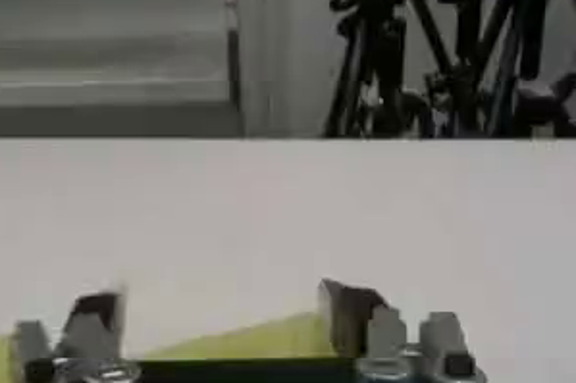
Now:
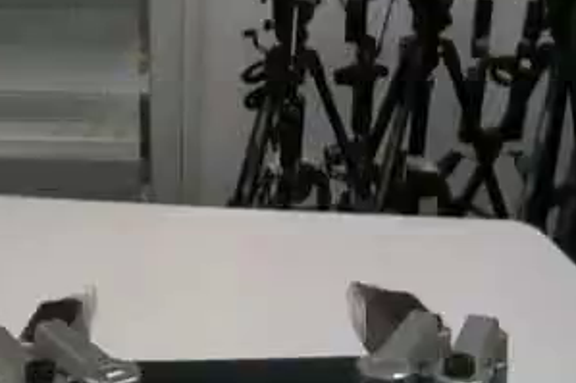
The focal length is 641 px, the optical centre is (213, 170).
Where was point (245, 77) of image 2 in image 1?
[334, 5]
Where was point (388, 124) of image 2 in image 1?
[495, 45]
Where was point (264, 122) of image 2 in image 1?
[359, 50]
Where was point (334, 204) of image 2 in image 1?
[437, 137]
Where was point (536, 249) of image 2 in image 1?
out of view
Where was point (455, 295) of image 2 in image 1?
out of view
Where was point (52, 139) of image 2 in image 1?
[137, 82]
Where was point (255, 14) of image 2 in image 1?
out of view
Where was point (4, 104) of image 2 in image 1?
[84, 50]
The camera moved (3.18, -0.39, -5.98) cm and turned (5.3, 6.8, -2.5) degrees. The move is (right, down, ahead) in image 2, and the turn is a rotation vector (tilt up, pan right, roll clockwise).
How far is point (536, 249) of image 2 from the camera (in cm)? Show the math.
Same point in image 1: out of view, so can't triangulate
Depth by eye ≈ 56.9 cm
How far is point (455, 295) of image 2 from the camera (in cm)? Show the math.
Same point in image 1: out of view, so can't triangulate
Depth by eye ≈ 49.2 cm
